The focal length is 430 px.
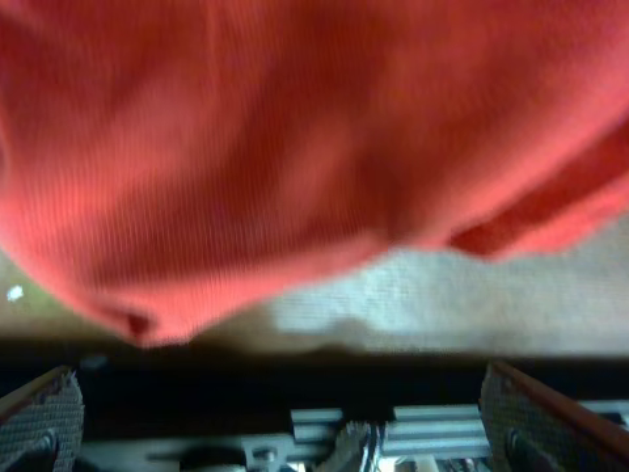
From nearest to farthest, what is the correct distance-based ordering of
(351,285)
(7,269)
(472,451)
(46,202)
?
(46,202) → (7,269) → (351,285) → (472,451)

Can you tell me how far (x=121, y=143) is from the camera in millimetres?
64

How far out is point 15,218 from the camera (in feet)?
0.208

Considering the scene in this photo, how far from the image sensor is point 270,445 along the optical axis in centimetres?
15.0

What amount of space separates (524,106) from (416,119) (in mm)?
18

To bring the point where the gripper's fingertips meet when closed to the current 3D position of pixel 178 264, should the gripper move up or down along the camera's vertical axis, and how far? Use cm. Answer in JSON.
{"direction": "up", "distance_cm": 2.9}

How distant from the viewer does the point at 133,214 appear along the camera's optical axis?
6.9 cm

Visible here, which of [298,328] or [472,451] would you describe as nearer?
[298,328]

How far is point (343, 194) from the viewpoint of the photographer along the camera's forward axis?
0.080 meters

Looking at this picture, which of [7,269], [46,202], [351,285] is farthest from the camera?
[351,285]

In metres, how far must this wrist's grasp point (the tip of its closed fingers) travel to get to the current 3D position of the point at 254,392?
0.073

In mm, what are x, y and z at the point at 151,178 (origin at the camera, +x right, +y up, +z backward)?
(-27, 9, -68)

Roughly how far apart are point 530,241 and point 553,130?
0.046 m

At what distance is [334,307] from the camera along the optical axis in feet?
0.482

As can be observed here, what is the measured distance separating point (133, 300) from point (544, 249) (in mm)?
108

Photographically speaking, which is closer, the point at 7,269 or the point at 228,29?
the point at 228,29

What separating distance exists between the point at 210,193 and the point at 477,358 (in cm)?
15.9

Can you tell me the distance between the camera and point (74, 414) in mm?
89

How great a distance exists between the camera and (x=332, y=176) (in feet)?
0.257

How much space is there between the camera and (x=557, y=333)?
18.4 centimetres

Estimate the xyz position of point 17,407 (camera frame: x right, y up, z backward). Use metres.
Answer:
(-0.052, -0.030, -0.070)

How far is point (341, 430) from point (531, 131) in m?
0.133

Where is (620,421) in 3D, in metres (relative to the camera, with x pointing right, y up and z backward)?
(0.149, -0.091, -0.217)

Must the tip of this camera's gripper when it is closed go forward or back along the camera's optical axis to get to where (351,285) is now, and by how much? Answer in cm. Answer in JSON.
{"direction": "forward", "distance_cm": 4.5}

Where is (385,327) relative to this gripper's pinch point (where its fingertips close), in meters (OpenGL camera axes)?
(0.034, 0.000, -0.066)

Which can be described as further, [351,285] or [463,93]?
[351,285]

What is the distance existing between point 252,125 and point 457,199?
0.133ft
